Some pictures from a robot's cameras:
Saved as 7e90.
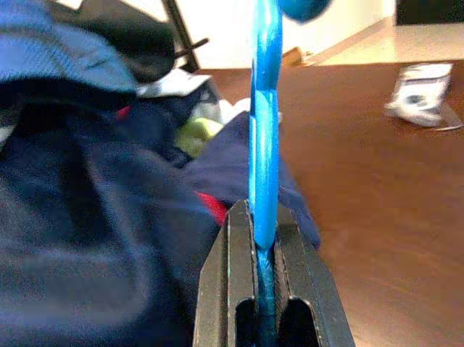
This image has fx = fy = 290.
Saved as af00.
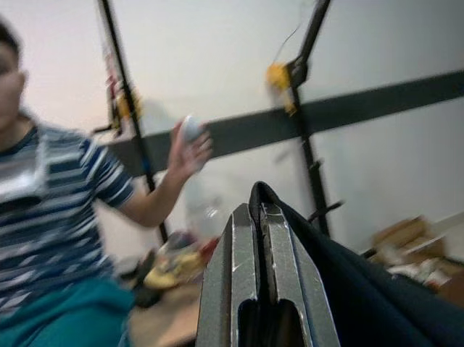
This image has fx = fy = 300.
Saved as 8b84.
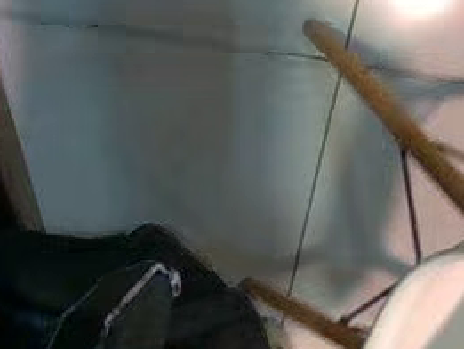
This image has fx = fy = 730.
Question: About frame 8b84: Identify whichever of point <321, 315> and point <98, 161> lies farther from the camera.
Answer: Point <98, 161> is further away.

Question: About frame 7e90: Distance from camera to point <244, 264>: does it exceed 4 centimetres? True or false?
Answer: True.

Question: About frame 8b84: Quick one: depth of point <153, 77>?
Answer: 83.2 centimetres from the camera.

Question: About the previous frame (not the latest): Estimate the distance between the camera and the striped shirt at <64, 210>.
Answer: The camera is 73.4 centimetres from the striped shirt at <64, 210>.

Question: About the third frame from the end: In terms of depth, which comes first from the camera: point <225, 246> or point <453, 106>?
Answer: That's point <225, 246>.

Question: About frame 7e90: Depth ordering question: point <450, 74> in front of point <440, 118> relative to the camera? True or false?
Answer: False.

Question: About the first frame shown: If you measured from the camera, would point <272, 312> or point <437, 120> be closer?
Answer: Going with point <272, 312>.

